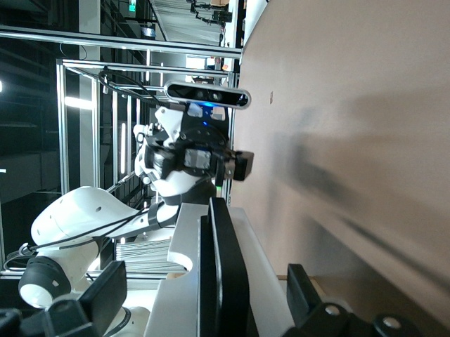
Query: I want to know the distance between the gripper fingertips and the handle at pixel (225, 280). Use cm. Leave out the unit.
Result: 3.5
